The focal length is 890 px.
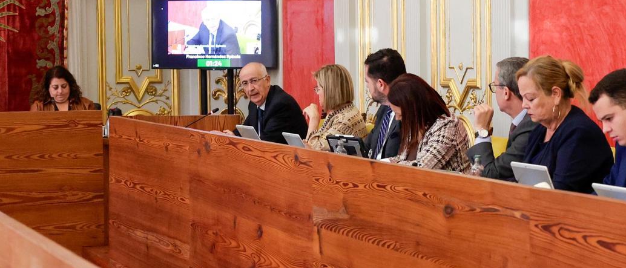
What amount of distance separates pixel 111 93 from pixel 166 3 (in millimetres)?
1103

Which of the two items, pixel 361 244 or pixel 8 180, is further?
pixel 8 180

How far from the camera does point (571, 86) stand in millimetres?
3193

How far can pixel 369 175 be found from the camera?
2.45 meters

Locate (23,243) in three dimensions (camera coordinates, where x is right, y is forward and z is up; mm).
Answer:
(-511, 1567, -193)

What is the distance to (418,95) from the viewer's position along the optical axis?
3.64 meters

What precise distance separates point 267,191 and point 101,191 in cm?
201

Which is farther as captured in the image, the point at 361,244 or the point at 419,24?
the point at 419,24

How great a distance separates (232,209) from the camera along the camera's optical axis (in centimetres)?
323

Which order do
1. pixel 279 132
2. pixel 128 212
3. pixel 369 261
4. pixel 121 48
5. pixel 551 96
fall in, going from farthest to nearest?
1. pixel 121 48
2. pixel 279 132
3. pixel 128 212
4. pixel 551 96
5. pixel 369 261

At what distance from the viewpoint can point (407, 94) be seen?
3.64 metres

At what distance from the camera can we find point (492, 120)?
4926mm

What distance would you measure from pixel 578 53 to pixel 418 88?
118 centimetres

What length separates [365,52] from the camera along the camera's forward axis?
246 inches

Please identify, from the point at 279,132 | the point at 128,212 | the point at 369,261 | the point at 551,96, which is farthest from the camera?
the point at 279,132

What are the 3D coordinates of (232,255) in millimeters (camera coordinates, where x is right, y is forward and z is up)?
(-295, 3257, -444)

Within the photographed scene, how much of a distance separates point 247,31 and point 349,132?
266 centimetres

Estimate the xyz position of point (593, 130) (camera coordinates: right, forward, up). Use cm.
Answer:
(94, 302, 1)

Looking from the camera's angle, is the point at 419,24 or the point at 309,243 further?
the point at 419,24

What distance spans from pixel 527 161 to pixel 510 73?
0.73m

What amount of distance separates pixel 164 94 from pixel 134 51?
47 cm

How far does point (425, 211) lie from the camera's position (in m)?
2.23

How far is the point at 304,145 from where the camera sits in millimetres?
4335
